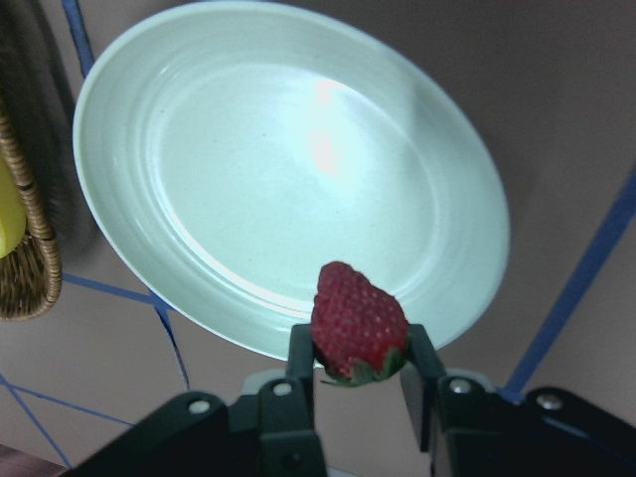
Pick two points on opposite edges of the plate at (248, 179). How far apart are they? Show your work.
True size ≈ 18.7 cm
Edge pixels: (84, 81), (498, 288)
Size in pixels = sqrt((498 - 84)^2 + (288 - 81)^2) = 463 px
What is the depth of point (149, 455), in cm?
8.8
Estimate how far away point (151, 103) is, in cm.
20.1
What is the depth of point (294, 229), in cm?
23.3
